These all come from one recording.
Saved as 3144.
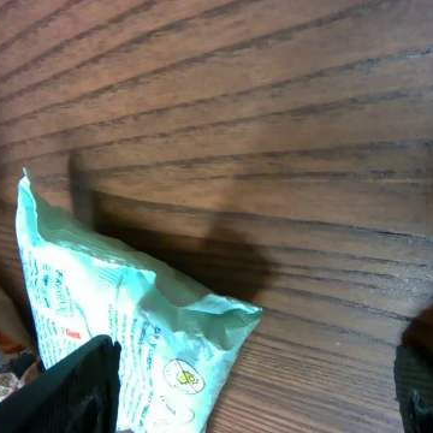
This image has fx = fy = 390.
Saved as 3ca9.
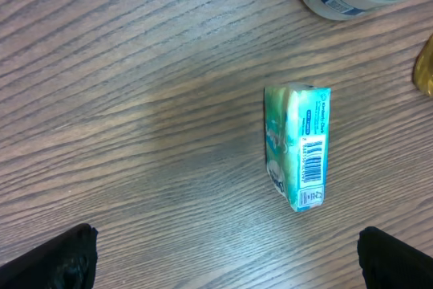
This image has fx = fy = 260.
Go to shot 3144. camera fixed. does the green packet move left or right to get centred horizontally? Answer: right
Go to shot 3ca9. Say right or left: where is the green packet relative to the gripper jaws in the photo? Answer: right
